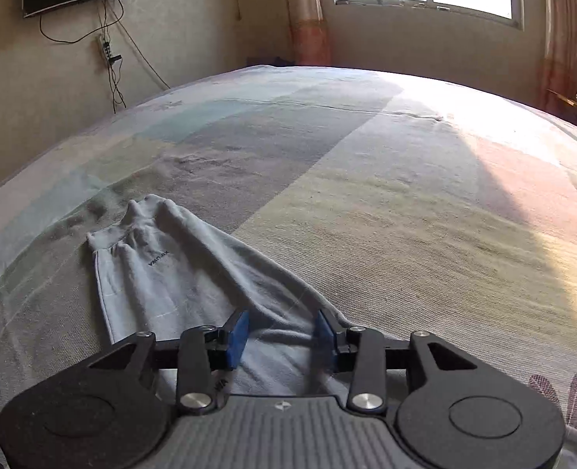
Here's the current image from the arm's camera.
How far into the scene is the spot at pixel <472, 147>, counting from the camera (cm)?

34.0 centimeters

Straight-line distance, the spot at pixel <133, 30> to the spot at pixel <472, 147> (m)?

1.800 meters

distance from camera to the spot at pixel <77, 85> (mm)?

1067 millimeters

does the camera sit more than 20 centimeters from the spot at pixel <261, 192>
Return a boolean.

True

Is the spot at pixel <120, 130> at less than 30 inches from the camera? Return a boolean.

True

